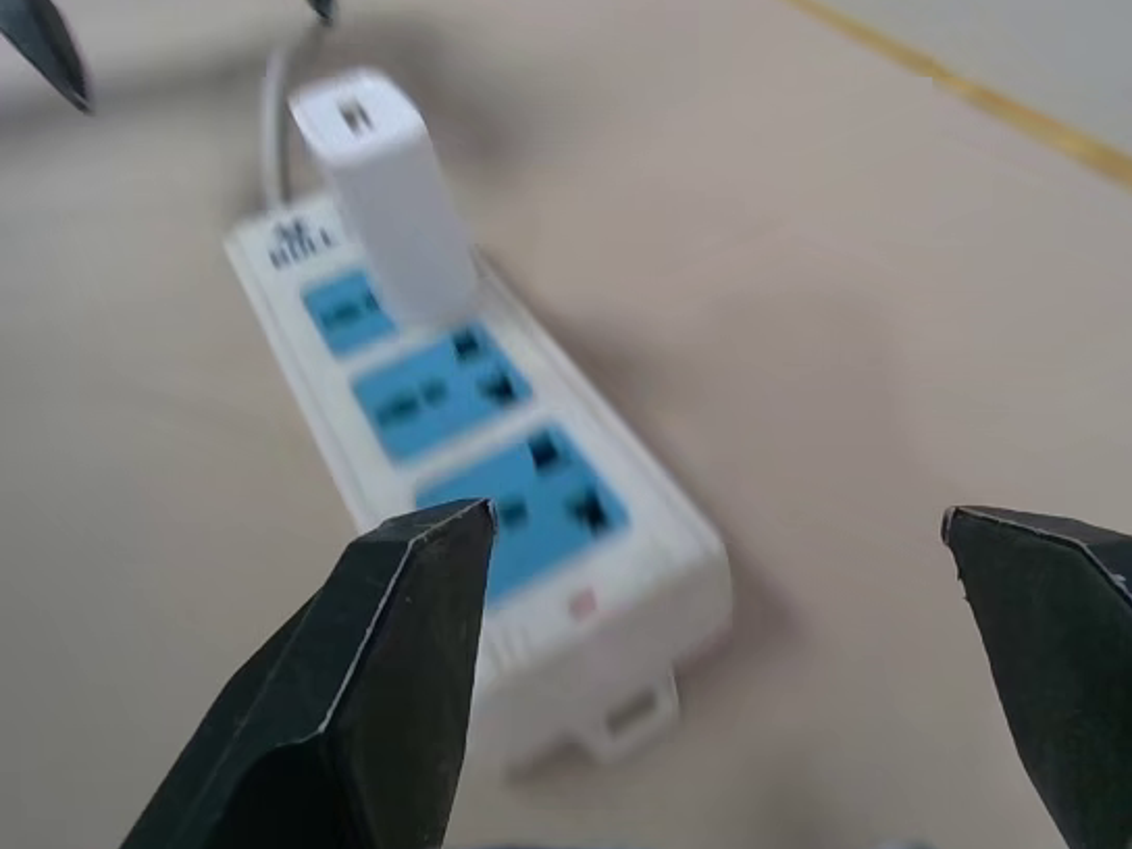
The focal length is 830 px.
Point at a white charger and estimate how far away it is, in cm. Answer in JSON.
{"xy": [363, 130], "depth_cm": 17.4}
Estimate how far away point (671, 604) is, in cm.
15.2
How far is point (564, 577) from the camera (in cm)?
14.9
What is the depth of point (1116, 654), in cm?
7.0
